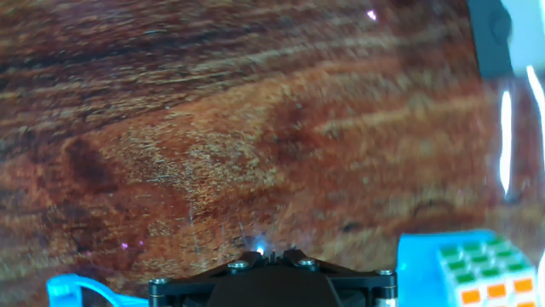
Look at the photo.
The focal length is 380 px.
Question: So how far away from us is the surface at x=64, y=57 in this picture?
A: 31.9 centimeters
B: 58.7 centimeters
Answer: A

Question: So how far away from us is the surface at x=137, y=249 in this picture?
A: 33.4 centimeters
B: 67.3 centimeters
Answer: A

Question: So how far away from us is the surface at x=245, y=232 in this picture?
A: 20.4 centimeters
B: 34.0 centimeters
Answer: B

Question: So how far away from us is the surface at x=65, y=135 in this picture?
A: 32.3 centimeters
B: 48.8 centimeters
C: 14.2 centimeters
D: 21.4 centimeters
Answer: A

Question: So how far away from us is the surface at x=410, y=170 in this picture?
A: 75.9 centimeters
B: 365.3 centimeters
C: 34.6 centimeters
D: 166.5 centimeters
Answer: C

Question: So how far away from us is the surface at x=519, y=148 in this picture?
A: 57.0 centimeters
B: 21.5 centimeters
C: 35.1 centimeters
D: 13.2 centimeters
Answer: C

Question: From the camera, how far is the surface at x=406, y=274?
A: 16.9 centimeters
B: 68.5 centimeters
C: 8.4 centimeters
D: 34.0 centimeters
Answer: D

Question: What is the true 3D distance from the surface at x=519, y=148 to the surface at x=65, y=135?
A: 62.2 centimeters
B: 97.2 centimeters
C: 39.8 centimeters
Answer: C

